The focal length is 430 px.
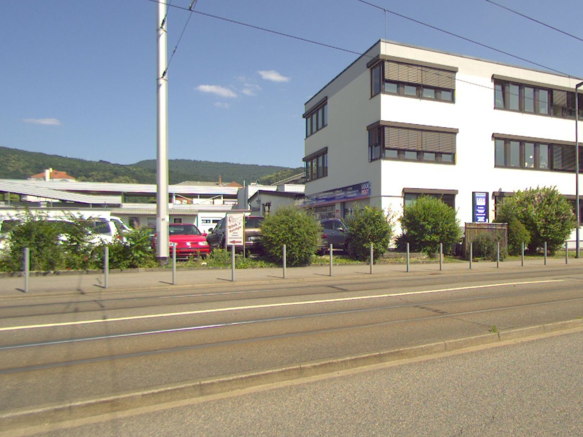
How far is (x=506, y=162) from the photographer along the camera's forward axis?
25333mm

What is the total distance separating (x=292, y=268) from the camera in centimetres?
1358

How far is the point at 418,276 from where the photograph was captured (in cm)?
1189

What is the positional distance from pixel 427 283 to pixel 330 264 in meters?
5.25

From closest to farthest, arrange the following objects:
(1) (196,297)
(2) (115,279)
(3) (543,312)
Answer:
1. (3) (543,312)
2. (1) (196,297)
3. (2) (115,279)

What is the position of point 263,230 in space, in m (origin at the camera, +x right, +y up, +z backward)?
(-0.92, -0.41, -14.90)

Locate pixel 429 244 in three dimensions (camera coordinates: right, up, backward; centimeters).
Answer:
(637, -113, -1908)

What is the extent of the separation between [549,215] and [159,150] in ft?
62.9

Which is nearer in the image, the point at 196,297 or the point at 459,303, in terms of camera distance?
the point at 459,303

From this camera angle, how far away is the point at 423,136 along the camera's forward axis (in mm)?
23538

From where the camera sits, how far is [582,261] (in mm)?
17128

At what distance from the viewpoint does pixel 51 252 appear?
39.9 ft

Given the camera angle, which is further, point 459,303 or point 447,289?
point 447,289

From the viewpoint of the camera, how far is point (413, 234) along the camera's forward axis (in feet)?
63.7

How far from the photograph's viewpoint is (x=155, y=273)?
12015 mm

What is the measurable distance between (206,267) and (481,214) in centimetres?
1781

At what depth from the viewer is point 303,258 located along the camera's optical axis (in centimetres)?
1538

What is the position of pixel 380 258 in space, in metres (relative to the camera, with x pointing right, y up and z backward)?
(3.54, -1.54, -16.68)

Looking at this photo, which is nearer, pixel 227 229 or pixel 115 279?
pixel 115 279

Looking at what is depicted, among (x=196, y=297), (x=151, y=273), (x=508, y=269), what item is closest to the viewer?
(x=196, y=297)

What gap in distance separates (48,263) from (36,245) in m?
0.57

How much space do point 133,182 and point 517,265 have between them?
67668 mm

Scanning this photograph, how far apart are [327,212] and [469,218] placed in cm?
1316
